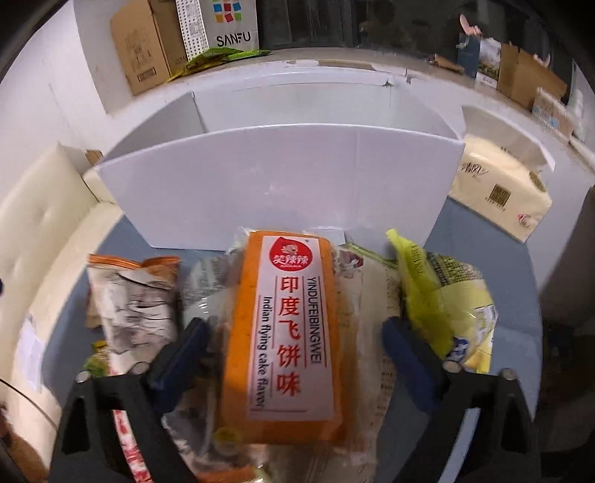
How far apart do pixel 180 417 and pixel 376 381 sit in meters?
0.098

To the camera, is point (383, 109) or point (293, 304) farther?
point (383, 109)

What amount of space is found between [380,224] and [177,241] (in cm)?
18.8

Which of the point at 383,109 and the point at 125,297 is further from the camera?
the point at 383,109

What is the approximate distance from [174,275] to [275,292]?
7.8 cm

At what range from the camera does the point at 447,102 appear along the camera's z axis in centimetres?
22.8

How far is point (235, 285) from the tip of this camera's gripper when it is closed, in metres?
0.040

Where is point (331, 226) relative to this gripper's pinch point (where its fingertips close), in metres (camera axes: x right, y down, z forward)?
(0.027, -0.059, 0.035)

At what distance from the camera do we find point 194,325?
99 millimetres

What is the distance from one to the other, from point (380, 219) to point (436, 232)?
0.100 m

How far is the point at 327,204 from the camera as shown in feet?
0.483

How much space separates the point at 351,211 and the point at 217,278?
0.097 meters

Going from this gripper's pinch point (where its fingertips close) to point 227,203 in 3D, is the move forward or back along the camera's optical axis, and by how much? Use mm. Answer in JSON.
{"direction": "forward", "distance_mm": 28}

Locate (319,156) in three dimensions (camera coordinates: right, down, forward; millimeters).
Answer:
(15, -56, 118)

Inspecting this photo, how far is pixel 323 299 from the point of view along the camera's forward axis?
115 mm

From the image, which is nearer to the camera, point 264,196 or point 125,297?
point 125,297

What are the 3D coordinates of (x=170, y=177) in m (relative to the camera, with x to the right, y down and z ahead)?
(-0.088, -0.057, 0.140)

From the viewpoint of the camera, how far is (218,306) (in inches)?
4.86

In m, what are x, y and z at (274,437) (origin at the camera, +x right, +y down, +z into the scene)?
(-0.007, 0.071, 0.068)

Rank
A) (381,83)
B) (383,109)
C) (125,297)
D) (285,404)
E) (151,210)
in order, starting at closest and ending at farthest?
(285,404)
(125,297)
(151,210)
(381,83)
(383,109)

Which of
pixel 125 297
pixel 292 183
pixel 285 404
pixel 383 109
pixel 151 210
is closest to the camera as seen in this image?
pixel 285 404

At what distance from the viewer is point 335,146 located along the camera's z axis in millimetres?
111

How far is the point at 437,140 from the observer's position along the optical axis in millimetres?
94

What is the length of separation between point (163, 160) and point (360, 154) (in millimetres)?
126

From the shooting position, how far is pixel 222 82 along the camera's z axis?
33.7 centimetres

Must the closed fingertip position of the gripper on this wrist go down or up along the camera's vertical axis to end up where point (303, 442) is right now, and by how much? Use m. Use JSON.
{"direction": "down", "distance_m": 0.037}

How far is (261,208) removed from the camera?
158 millimetres
